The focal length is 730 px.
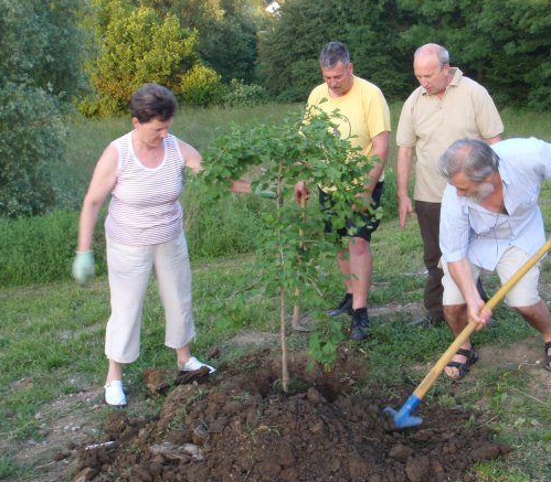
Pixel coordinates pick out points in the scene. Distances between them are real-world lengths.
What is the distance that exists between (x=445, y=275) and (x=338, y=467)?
1427 millimetres

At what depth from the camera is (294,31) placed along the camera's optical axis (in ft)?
103

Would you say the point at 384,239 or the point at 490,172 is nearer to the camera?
the point at 490,172

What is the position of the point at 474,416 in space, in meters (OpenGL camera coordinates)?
(1.03, -0.91, -3.71)

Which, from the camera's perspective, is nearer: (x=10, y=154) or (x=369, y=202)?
(x=369, y=202)

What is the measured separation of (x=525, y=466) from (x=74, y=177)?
12.0 m

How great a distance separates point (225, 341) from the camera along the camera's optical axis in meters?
5.09

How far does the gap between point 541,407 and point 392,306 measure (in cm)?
192

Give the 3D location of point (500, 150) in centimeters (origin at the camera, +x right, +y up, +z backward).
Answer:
(116, 47, -370)

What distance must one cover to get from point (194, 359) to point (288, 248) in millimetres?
1335

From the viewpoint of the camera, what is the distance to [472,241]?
13.1 feet

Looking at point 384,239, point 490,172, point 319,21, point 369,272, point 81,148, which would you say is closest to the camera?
point 490,172

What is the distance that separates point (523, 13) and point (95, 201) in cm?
2223

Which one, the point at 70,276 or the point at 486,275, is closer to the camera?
the point at 486,275

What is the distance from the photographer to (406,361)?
4435 mm

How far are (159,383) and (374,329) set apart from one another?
1.49 meters

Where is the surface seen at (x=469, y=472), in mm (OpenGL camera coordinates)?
(871, -1041, -3212)

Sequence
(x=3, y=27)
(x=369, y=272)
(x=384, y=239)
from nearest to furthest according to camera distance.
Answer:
1. (x=369, y=272)
2. (x=384, y=239)
3. (x=3, y=27)

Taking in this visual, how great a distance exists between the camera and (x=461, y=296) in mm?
4041

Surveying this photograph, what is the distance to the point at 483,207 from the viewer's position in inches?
147

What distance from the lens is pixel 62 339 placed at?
5593 mm

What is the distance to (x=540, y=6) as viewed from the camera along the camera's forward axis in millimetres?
22433

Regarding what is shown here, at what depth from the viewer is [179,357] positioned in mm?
4461
